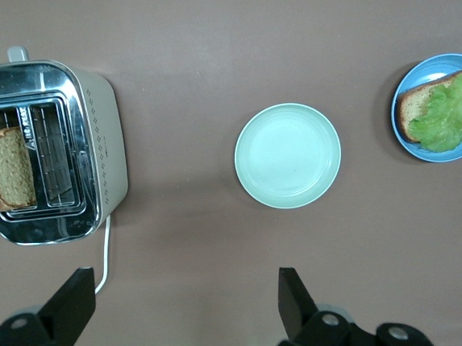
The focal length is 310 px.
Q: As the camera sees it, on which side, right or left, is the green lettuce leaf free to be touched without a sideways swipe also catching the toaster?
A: Right
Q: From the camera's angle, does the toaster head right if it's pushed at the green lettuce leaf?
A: Yes
